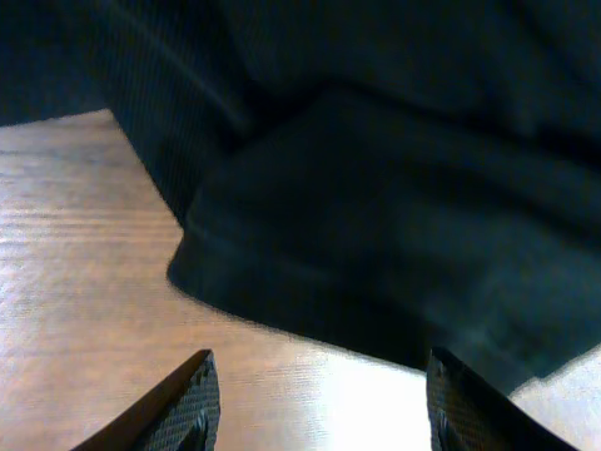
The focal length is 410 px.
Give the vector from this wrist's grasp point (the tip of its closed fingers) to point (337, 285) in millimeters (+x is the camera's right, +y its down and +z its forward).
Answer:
(4, -19, 5)

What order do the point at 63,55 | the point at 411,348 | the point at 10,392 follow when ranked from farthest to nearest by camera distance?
the point at 10,392 → the point at 411,348 → the point at 63,55

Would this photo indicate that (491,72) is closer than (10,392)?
Yes

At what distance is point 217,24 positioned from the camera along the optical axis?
0.277ft

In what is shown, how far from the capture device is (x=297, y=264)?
9.7 centimetres

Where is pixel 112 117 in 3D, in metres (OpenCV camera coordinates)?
(-0.045, -0.026, 0.100)

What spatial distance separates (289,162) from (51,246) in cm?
7.1

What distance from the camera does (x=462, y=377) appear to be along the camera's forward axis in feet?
0.24

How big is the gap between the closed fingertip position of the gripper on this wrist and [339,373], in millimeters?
71

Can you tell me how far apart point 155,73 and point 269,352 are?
3.97 inches

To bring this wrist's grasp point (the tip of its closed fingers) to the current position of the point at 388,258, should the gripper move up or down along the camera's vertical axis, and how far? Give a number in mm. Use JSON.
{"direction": "up", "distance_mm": 26}

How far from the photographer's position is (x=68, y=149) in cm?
10.2

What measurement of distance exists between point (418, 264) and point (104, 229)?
8.5 cm

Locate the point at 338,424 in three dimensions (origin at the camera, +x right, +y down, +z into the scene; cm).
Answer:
(1.7, 8.8, 17.8)

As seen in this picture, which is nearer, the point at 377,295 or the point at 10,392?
the point at 377,295

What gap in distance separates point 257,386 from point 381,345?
0.07 metres

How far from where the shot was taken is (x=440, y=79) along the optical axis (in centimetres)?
10.0

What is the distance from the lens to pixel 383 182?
0.10 meters

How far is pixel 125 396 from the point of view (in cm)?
14.9

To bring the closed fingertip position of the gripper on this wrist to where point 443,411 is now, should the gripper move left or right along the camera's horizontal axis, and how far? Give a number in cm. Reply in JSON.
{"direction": "right", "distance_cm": 2.4}

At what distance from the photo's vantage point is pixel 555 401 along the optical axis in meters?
0.20

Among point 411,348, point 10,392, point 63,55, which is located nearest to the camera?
point 63,55

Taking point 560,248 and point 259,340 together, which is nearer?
point 560,248

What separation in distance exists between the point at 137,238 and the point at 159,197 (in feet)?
0.05

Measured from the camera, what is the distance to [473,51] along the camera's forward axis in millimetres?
97

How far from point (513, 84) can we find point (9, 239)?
5.48 inches

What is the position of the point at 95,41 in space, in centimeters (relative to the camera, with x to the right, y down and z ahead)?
(-4.1, -3.7, 8.4)
